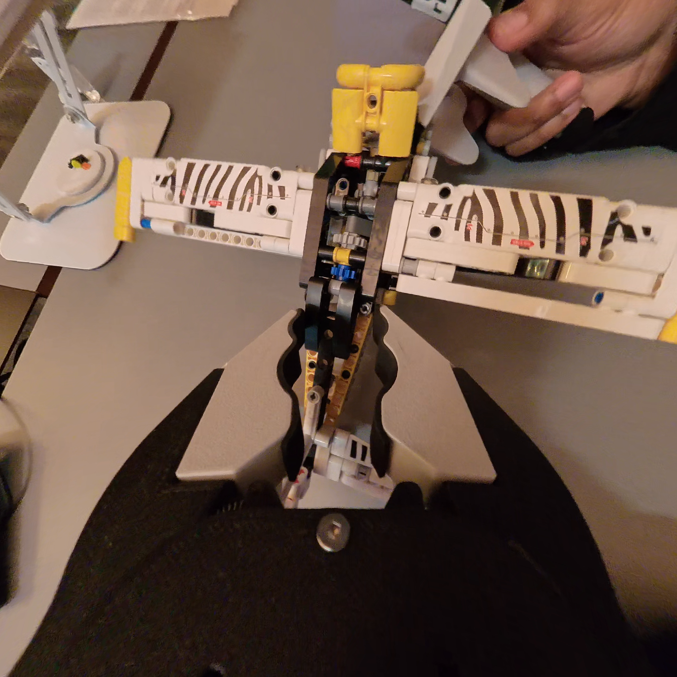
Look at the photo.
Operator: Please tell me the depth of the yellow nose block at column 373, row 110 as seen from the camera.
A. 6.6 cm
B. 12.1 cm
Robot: B
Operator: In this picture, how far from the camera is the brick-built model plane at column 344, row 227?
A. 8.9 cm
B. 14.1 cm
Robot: B
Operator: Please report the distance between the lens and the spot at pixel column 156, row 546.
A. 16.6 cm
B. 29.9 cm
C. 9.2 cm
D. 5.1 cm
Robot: D
